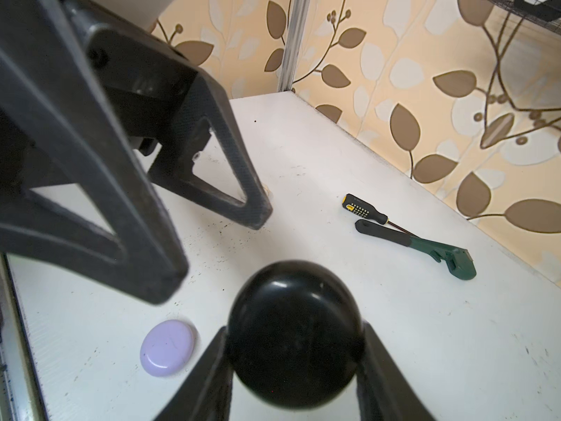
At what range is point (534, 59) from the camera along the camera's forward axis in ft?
1.28

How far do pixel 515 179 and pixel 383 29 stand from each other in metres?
0.44

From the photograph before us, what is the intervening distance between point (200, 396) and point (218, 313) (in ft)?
0.81

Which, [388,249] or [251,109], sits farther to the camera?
[251,109]

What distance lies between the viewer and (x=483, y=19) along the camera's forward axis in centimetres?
41.9

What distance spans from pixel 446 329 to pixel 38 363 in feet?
1.60

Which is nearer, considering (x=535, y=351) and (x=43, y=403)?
(x=43, y=403)

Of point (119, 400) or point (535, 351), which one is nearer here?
point (119, 400)

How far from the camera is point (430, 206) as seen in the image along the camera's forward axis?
0.54 meters

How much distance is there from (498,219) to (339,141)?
1.346 feet

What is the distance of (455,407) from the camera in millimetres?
282

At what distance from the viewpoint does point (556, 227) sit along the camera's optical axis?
447 millimetres

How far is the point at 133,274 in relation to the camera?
0.230ft

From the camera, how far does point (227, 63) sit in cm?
66.1

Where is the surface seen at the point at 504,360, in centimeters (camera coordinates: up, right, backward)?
(-20.4, 32.6, -33.1)

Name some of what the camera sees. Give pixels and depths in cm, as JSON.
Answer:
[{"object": "rounded black charging case", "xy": [294, 333], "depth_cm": 7.9}, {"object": "closed lilac case", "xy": [168, 348], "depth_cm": 24.9}]

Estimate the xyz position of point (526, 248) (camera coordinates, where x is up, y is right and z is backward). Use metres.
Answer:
(-0.079, 0.544, -0.494)

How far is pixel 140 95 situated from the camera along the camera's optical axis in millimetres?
110
